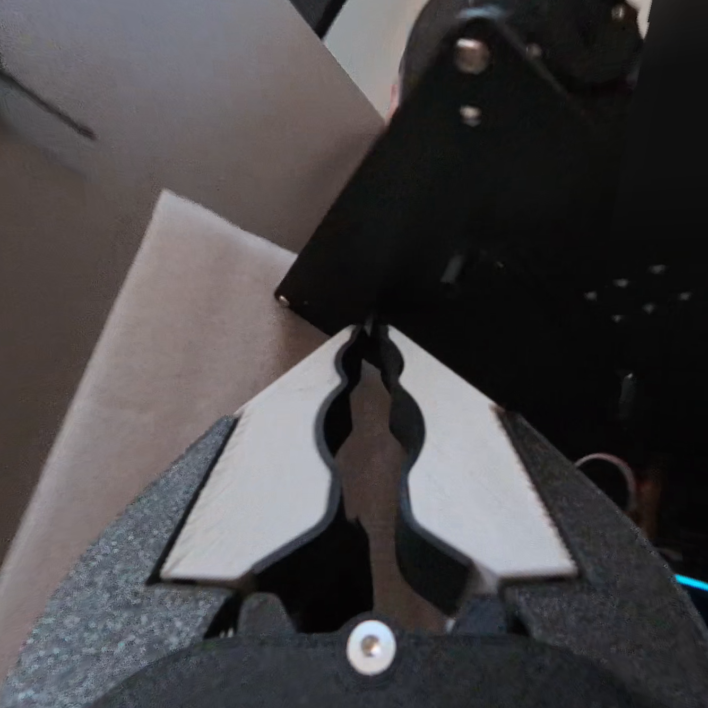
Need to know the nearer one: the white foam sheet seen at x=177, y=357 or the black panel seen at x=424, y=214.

That would be the black panel.

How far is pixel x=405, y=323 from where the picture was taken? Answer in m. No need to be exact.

0.15 m from the camera.

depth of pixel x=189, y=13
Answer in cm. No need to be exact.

About 22 cm from the camera.

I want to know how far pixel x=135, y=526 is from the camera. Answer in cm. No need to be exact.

About 7 cm.

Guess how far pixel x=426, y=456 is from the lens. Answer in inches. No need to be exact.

Pixel x=426, y=456 sits about 3 in away.

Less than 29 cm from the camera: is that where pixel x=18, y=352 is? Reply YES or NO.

YES

